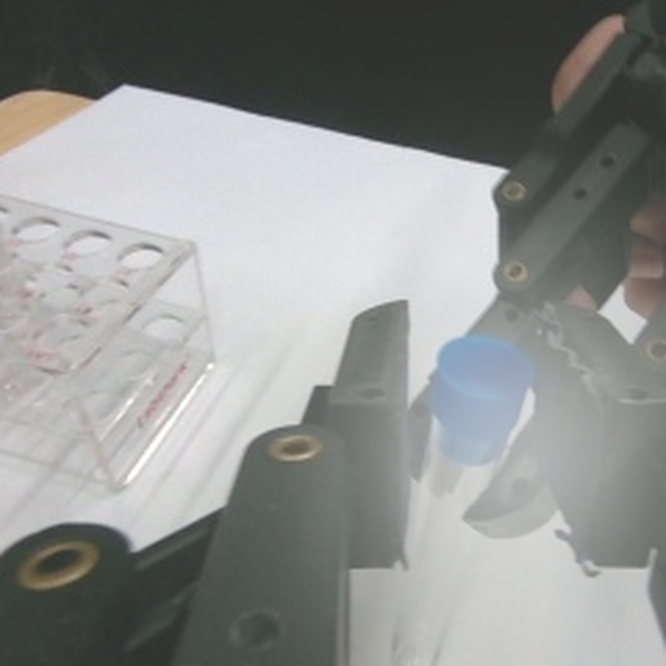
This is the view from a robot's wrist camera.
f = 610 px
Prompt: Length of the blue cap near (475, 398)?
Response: 2.4 cm.

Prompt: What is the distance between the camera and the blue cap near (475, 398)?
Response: 10.0 cm.

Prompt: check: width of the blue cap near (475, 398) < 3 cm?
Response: Yes.

